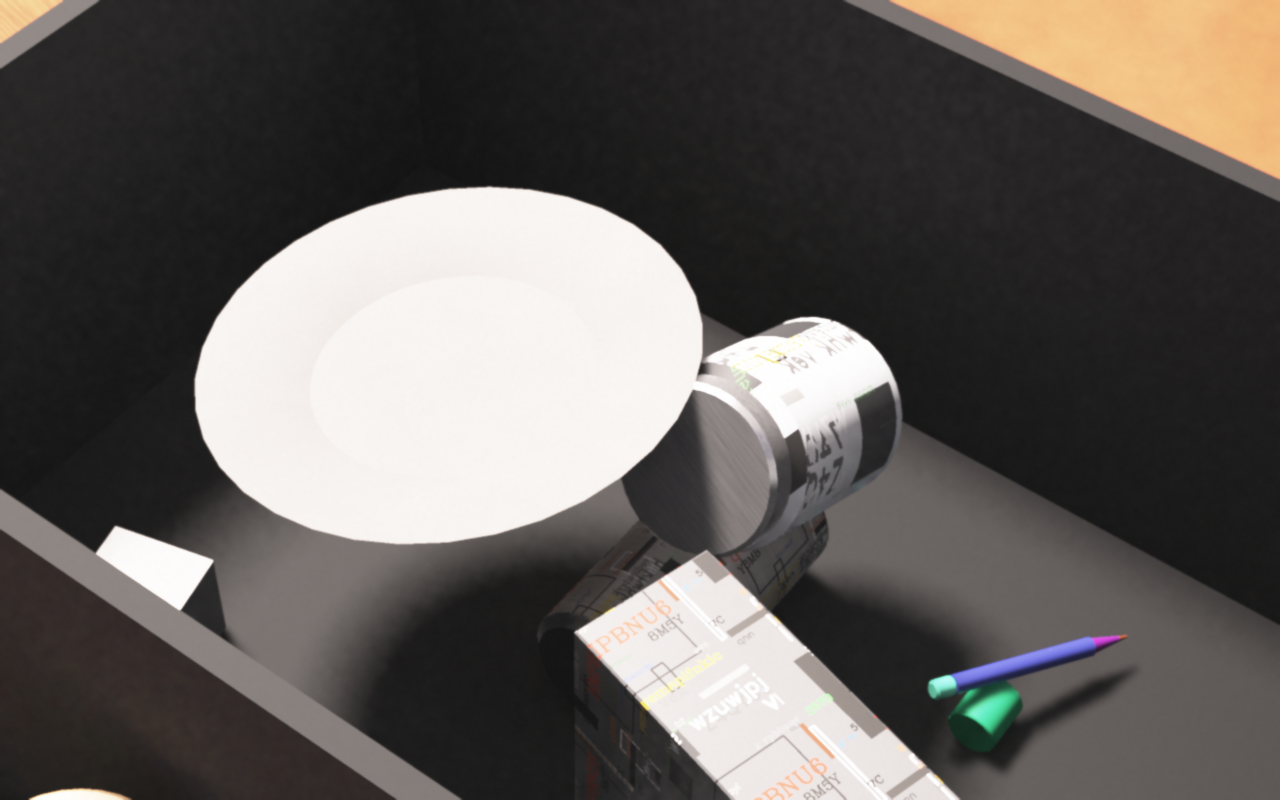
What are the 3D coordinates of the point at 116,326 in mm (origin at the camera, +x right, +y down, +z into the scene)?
(-231, -32, 1018)

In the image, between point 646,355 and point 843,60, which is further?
point 843,60

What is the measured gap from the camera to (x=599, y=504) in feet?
3.354

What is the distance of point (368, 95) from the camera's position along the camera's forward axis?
1.098 m

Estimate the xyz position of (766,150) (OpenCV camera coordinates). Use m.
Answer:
(0.055, -0.108, 1.001)

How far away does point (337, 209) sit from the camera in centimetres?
112.2

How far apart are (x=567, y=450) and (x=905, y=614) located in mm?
220

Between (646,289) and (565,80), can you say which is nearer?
(646,289)

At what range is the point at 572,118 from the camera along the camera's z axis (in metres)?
1.071

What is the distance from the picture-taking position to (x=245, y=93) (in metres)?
1.016

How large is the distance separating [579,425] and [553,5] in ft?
0.864

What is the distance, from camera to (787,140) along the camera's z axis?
3.244 feet

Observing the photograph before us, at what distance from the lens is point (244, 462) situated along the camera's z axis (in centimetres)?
83.6

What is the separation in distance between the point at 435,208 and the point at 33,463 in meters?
0.229

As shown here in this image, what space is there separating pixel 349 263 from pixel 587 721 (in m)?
0.216

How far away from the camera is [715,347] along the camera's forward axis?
1.087 meters

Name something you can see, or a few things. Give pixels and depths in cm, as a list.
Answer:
- jar [769, 439]: 83.3 cm
- pen [1019, 666]: 93.4 cm

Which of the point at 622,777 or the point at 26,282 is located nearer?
the point at 622,777
